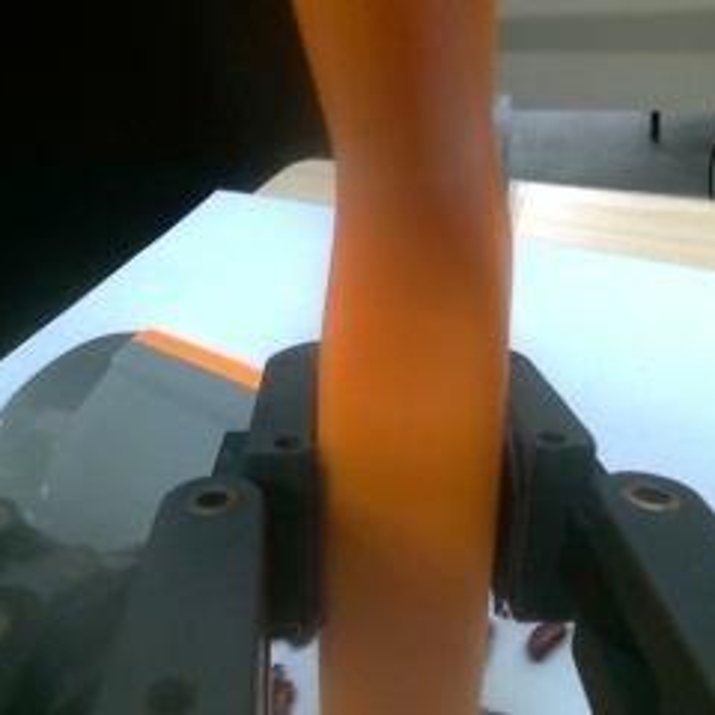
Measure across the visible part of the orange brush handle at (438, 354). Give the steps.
Real size ≈ 2.3 cm
Edges: (318, 359), (506, 352)
Size in the image = √((506 - 318)² + (359 - 352)²) = 188 px
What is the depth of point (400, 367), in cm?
7.7
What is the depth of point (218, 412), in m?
0.349
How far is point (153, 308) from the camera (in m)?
0.451
